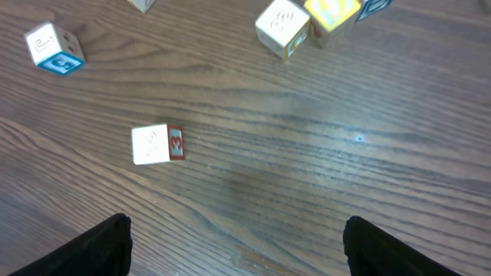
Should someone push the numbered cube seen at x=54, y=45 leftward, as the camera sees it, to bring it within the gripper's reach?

no

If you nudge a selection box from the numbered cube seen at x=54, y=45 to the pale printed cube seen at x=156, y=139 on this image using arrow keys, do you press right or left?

right

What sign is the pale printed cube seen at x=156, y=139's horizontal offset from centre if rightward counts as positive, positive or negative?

negative

